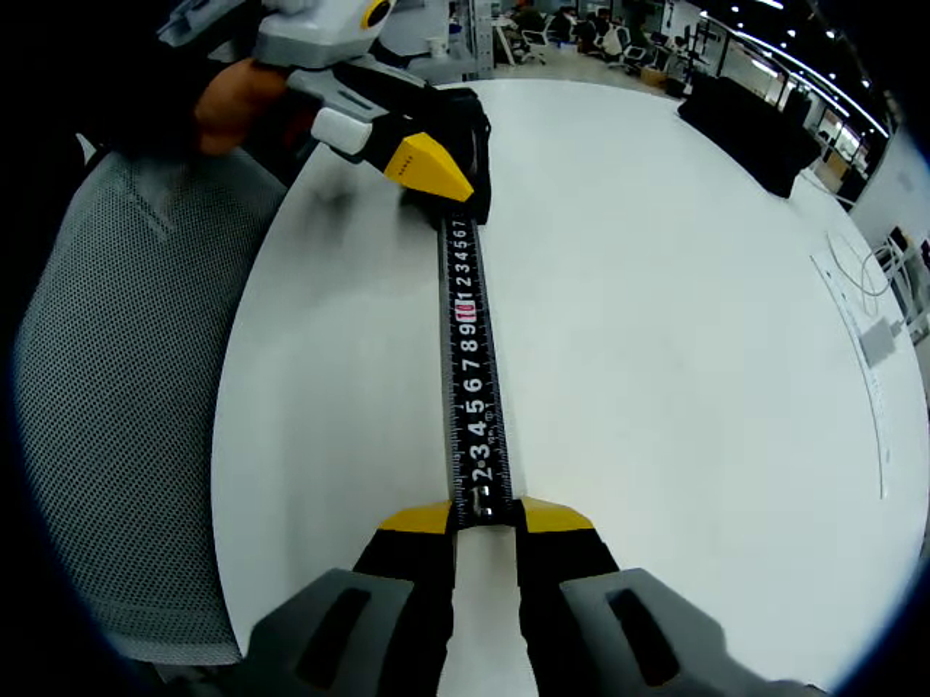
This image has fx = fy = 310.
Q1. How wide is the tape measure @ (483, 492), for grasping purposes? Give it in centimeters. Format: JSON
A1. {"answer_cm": 2.3}

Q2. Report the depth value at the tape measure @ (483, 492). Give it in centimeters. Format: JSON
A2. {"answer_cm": 11.5}

